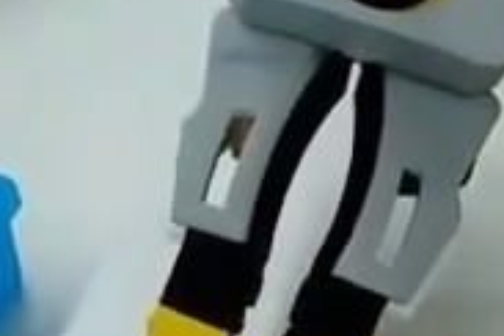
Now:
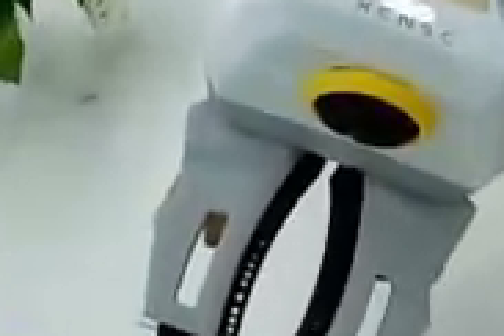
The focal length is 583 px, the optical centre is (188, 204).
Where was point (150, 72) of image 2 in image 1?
out of view
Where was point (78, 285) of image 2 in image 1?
out of view
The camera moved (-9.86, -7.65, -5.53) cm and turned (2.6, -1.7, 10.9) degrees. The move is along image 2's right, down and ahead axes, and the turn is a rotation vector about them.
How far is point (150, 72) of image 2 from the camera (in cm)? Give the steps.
In image 1: out of view, so can't triangulate
Depth by eye ≈ 66.5 cm
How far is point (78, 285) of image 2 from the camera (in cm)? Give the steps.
In image 1: out of view, so can't triangulate
Depth by eye ≈ 41.9 cm
